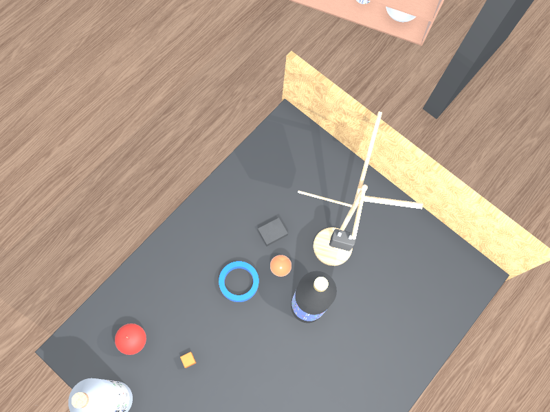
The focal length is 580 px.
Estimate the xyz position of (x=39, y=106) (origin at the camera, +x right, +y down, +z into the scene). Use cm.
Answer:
(-109.3, -46.4, 268.1)

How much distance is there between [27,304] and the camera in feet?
7.848

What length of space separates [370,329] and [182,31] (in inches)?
75.47

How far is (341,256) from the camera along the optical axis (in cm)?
154.6

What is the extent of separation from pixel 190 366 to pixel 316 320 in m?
0.341

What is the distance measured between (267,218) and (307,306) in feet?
1.222

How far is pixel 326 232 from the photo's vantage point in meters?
1.566

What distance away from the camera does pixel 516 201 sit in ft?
8.613

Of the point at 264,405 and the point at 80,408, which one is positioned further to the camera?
the point at 264,405

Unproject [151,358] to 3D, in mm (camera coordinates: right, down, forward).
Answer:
(-311, 386, 1456)

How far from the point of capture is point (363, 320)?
1508 mm

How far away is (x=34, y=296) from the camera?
7.883ft

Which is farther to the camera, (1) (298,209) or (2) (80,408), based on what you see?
(1) (298,209)

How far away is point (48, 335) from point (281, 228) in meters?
1.321

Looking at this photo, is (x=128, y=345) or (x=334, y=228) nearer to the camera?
(x=128, y=345)

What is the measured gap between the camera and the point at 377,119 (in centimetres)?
121.5

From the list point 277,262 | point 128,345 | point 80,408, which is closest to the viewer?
point 80,408

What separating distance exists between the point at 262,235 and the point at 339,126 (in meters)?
0.371

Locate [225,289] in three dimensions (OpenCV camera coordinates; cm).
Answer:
(-12.7, 21.6, 149.5)

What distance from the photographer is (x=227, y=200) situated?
62.90 inches

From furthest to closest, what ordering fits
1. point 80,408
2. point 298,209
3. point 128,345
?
point 298,209, point 128,345, point 80,408

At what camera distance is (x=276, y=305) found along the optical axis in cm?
151.2

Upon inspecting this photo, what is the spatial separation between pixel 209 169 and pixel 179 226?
1069 millimetres
